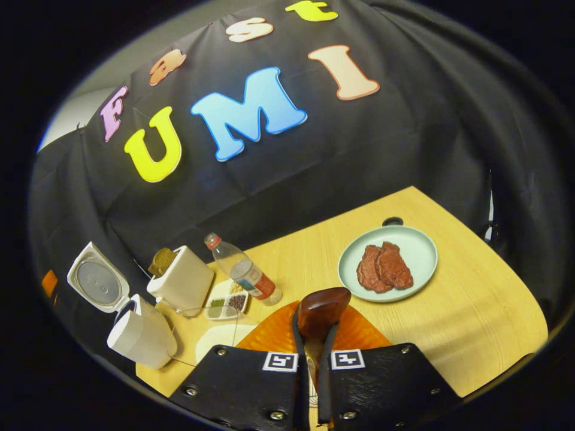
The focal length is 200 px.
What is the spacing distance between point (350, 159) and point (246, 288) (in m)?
0.519

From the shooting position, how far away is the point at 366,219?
0.509 meters

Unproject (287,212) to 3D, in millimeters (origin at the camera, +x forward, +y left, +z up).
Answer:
(688, -1, 13)

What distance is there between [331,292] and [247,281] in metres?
0.310

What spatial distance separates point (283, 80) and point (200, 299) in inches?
33.18

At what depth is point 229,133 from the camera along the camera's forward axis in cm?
58.7

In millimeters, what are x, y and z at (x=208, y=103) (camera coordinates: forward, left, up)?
(542, 299, 450)

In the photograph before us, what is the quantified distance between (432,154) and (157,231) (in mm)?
1193

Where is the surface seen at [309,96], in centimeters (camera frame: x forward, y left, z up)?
(50.6, -5.5, 43.6)

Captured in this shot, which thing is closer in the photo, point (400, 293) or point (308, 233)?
point (400, 293)

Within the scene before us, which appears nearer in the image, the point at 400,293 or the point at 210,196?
the point at 400,293

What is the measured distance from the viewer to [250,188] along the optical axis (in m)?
0.662

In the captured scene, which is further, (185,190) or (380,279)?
(185,190)

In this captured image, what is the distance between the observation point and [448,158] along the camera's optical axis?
0.466m

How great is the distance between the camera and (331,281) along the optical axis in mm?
383

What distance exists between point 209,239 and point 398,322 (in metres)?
0.368

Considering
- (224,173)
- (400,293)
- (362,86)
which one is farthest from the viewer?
(224,173)

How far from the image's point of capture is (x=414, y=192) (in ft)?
1.632

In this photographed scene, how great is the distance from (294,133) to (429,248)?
1.719 ft

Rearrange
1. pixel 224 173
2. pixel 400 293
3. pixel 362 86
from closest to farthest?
pixel 400 293 → pixel 362 86 → pixel 224 173

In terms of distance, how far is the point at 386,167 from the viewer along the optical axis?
1.859ft

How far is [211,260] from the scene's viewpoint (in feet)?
2.685

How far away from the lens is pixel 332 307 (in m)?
0.088
